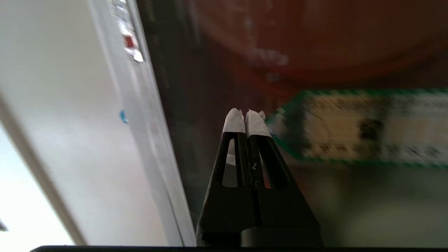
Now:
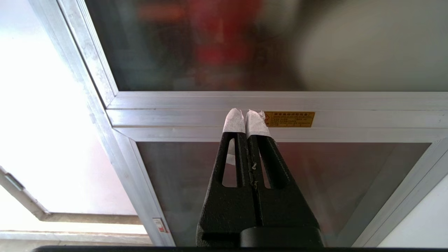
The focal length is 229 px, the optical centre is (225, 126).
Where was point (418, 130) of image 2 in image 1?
out of view
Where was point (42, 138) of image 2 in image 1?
[128, 233]
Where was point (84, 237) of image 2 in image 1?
out of view
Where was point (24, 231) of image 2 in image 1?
out of view
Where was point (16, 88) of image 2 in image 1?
[120, 200]
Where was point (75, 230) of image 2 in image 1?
out of view
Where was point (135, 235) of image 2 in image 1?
out of view
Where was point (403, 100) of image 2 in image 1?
out of view
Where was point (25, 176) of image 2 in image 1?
out of view
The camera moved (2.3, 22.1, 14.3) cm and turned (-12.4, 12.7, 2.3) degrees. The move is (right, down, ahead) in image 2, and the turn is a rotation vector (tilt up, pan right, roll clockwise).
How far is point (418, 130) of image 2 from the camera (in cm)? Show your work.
Same point in image 1: out of view, so can't triangulate
Depth ≈ 39.7 cm
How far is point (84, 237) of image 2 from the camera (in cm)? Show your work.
Same point in image 1: out of view, so can't triangulate
Depth ≈ 114.7 cm
